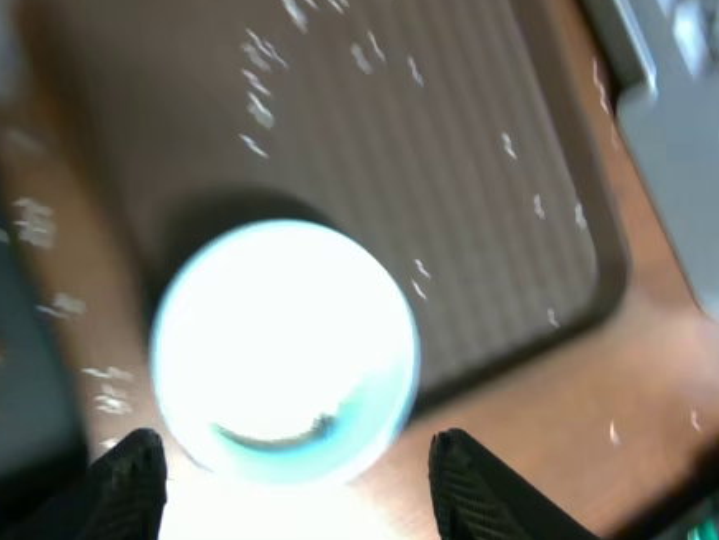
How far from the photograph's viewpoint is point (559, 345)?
356 millimetres

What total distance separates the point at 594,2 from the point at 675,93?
0.081 meters

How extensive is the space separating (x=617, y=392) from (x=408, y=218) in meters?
0.187

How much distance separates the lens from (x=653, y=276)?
0.395 meters

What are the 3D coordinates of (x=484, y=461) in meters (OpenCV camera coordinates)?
(0.018, 0.028, 0.080)

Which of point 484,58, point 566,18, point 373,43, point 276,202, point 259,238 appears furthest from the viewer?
point 566,18

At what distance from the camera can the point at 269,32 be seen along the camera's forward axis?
0.296 m

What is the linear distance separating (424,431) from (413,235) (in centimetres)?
11.5

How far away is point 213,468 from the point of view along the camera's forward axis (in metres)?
0.234

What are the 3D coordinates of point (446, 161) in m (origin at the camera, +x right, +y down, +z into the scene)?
(0.051, -0.066, 0.334)

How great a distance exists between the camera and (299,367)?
0.918 ft

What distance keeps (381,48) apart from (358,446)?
0.227 meters

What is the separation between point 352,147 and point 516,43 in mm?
141

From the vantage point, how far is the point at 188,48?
0.279 m

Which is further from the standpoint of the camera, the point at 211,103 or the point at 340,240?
the point at 211,103

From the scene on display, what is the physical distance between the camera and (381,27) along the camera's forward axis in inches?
12.75

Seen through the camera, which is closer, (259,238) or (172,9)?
(259,238)

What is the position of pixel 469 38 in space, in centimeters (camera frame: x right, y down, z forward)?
(6.8, -14.7, 34.7)

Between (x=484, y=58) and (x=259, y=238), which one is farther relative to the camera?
(x=484, y=58)

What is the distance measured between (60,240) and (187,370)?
0.305ft

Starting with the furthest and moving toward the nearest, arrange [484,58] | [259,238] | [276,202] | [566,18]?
[566,18]
[484,58]
[276,202]
[259,238]

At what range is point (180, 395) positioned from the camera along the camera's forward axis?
224 millimetres

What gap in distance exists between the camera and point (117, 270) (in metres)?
0.258
